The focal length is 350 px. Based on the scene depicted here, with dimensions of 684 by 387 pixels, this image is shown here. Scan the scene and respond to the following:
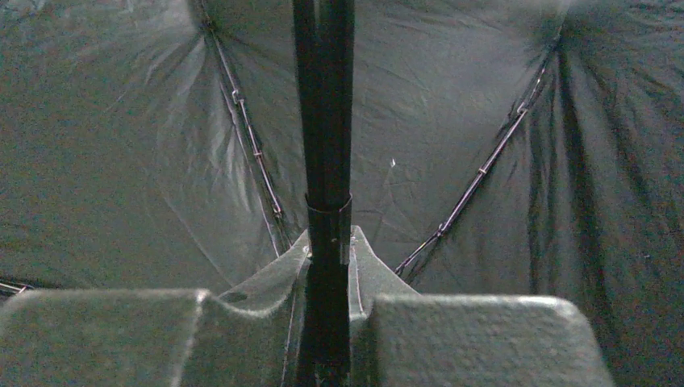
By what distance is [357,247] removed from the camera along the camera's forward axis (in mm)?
116

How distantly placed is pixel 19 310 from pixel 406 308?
38 millimetres

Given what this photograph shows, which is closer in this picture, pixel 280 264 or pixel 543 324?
pixel 543 324

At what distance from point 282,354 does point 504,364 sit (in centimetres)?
4.7

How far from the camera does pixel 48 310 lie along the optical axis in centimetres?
3.4

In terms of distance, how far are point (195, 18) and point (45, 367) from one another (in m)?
0.41

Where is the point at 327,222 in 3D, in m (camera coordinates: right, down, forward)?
(-0.005, 0.007, 0.082)

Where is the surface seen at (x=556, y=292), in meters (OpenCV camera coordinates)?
(0.165, 0.080, 0.275)

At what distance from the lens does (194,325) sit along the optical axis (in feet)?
0.12

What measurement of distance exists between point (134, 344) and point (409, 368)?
2.5 centimetres

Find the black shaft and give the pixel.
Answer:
(323, 97)

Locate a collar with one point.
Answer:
(329,213)

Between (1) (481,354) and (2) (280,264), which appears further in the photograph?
(2) (280,264)

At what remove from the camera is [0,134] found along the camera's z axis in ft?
0.99

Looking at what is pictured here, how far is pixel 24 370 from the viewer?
3.0 centimetres

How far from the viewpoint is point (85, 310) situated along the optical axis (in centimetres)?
3.4

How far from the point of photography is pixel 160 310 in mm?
34

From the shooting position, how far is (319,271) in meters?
0.10
